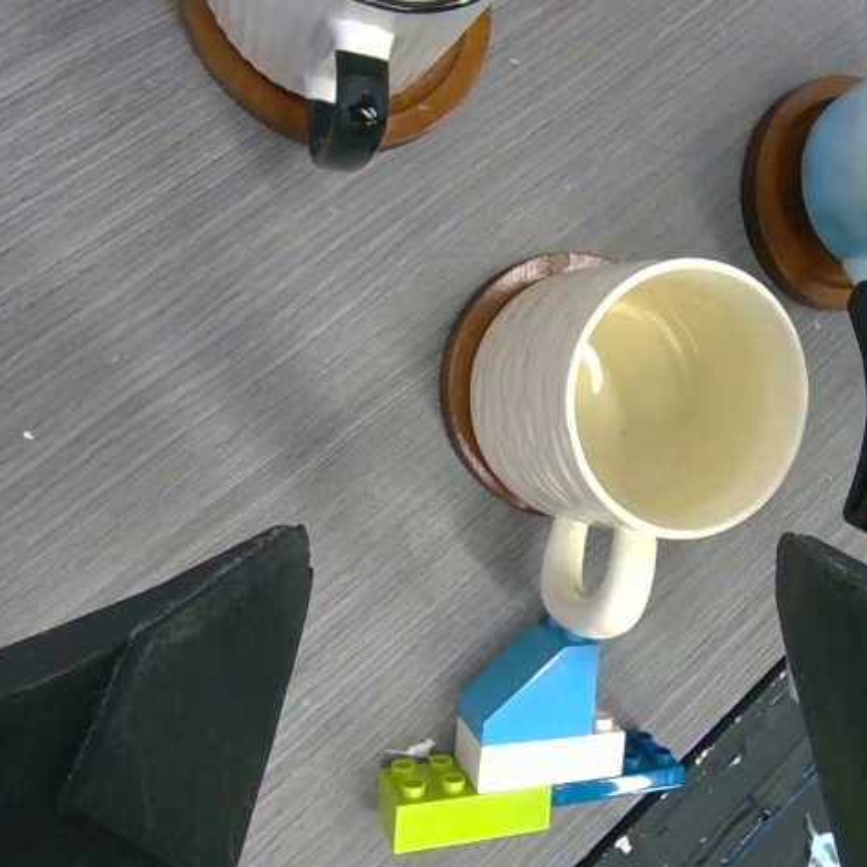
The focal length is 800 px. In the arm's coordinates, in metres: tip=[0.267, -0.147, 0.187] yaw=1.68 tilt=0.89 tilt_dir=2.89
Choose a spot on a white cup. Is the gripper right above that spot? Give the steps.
White cup: at (641, 362)
Where the gripper would land: (366, 466)
Gap right in the image ≈ 0.112 m
Gap up in the image ≈ 0.041 m
Image right, in the arm's axes = (cos(yaw), sin(yaw)) = (cos(1.68), sin(1.68)) = (-0.109, 0.994)
Image up, in the arm's axes = (-sin(yaw), cos(yaw)) = (-0.994, -0.109)
Move = gap right × image right + gap up × image up = 0.112 × (-0.109, 0.994) + 0.041 × (-0.994, -0.109) = (-0.053, 0.107) m
Target = tip + move = (0.267, -0.147) + (-0.053, 0.107) = (0.214, -0.040) m
Length of the move = √((-0.053)² + 0.107²) = 0.119 m
Lined up (within 0.02 m)? 0.119 ≥ 0.02, so no
